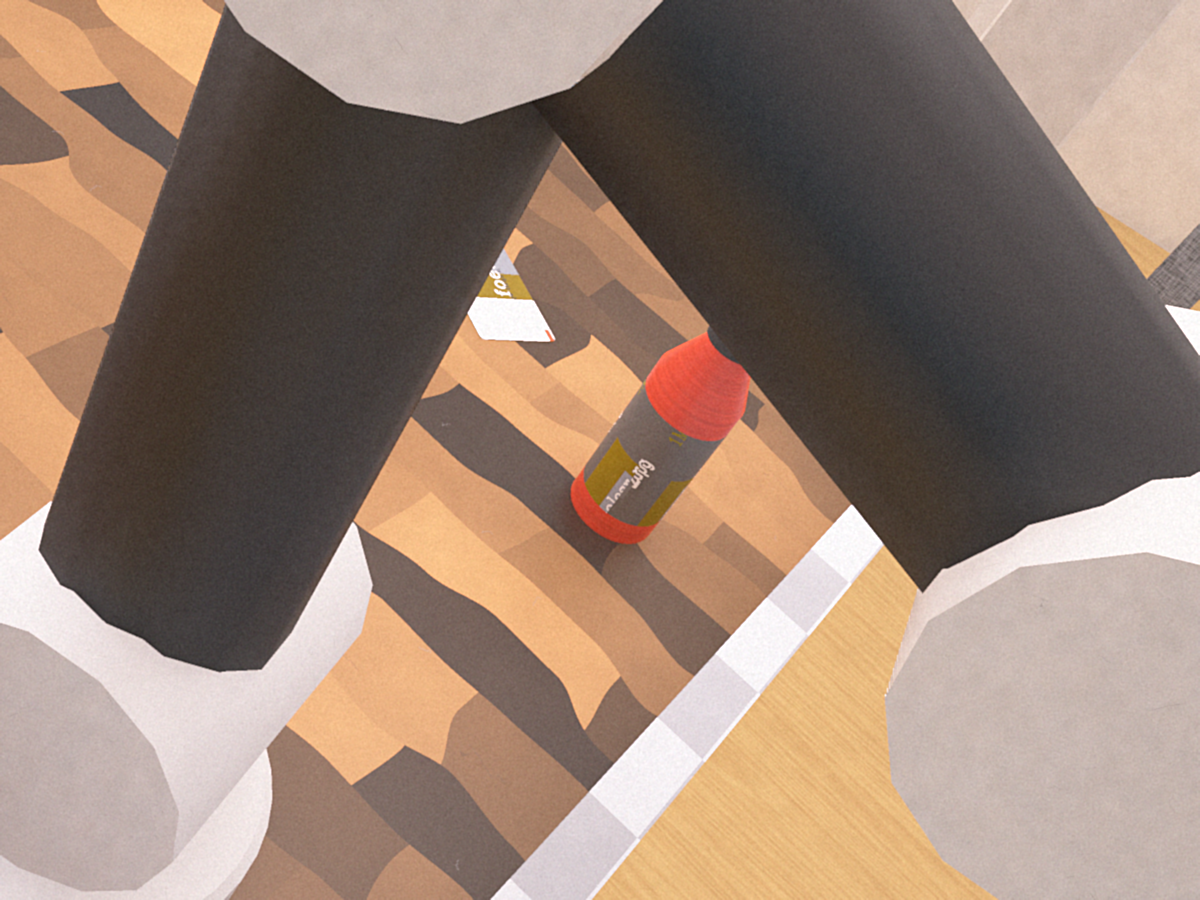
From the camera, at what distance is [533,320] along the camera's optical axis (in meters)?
0.864

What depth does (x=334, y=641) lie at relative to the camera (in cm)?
47.0

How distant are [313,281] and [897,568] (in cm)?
209.5

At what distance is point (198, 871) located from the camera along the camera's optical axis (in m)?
0.489

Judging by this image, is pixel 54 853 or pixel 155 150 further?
pixel 155 150

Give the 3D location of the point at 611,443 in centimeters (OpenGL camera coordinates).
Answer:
(0.6, 0.3, -74.2)

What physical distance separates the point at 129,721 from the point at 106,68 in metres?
0.561

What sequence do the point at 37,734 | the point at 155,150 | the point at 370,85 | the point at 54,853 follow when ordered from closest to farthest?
the point at 370,85 < the point at 37,734 < the point at 54,853 < the point at 155,150

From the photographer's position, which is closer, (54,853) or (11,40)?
(54,853)

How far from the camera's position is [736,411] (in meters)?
0.713

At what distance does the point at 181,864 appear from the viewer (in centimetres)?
48.7

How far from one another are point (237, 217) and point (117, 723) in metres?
0.153

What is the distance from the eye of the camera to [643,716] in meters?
0.687

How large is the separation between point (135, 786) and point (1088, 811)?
25.1 cm

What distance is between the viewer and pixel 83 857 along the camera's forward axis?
16.64 inches

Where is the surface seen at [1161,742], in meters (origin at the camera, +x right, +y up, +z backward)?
(0.110, -0.058, -0.282)

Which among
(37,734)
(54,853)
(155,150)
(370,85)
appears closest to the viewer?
(370,85)

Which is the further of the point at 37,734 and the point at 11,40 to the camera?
the point at 11,40

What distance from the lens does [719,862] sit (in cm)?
172.6

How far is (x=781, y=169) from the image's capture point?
264 mm

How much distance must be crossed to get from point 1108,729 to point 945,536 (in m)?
0.049

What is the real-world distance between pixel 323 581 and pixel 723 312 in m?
0.212

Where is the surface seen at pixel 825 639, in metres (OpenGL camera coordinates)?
(0.332, -0.279, -2.110)
